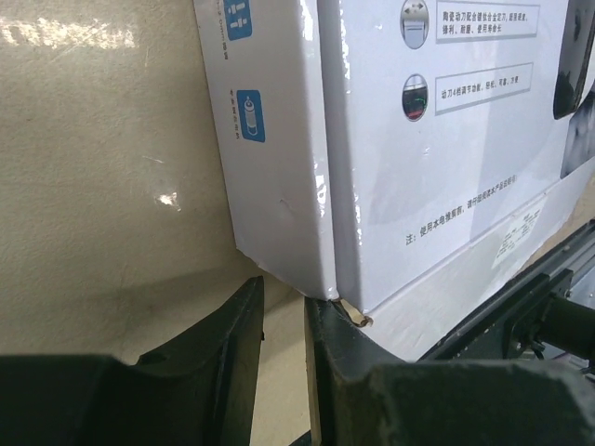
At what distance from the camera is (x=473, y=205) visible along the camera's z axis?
14.5cm

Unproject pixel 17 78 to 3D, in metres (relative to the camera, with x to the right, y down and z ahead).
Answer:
(-0.079, -0.041, 0.099)

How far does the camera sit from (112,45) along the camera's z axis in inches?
4.38

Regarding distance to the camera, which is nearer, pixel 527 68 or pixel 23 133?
pixel 23 133

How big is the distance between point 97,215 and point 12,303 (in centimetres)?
3.7

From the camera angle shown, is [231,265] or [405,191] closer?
[405,191]

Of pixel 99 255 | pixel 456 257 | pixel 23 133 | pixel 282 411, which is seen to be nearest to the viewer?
pixel 23 133

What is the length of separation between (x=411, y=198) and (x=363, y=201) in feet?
0.07

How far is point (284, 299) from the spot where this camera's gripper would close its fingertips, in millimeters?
42

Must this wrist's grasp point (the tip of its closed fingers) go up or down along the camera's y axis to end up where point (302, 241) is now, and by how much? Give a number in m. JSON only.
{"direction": "up", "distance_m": 0.020}

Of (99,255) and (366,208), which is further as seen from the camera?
(99,255)

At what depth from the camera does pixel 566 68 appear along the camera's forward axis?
0.17 m

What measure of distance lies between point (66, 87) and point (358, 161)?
8.9 cm

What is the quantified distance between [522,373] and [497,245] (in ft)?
0.52

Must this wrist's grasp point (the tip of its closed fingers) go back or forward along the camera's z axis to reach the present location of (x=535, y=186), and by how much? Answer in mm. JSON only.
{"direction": "forward", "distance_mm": 36}

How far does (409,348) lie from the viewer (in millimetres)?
146

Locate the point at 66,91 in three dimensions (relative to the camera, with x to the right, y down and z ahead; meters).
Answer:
(-0.071, -0.040, 0.107)

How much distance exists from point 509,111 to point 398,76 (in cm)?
7.2

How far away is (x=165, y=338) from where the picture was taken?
0.493 ft

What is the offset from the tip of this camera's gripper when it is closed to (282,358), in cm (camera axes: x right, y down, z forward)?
(-0.4, 4.8, 5.0)

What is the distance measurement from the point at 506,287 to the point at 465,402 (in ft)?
1.46

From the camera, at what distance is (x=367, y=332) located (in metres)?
0.12

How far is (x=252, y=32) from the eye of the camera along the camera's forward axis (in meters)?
0.10

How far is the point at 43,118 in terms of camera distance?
0.345ft

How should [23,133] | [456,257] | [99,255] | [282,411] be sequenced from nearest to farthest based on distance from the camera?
[23,133] → [99,255] → [456,257] → [282,411]

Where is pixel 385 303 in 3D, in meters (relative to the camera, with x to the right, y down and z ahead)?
(0.027, 0.026, 0.120)

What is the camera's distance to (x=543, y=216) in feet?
0.69
